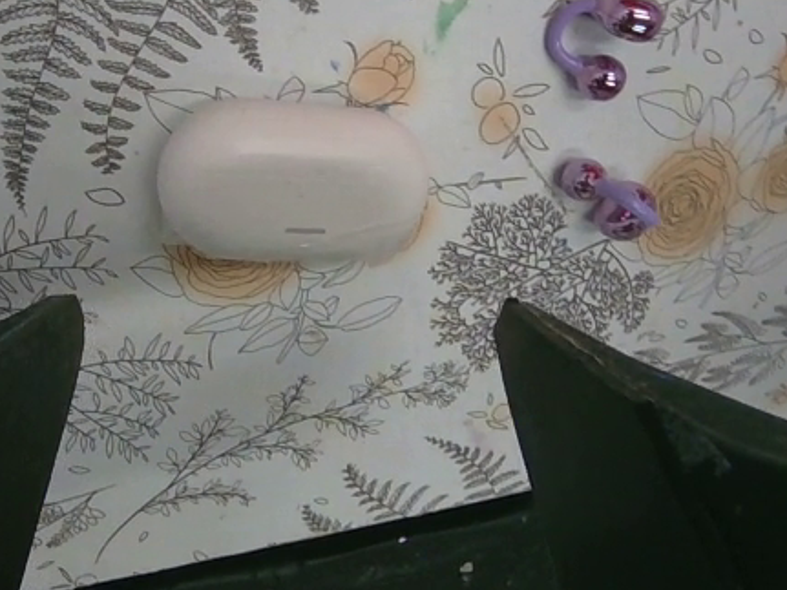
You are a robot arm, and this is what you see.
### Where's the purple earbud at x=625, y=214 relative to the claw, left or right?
right

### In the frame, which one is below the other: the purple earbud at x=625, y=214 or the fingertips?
the fingertips

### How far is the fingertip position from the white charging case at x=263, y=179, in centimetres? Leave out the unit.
3.4

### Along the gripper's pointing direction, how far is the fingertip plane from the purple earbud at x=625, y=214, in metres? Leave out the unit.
0.055

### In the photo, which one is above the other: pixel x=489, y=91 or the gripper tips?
pixel x=489, y=91

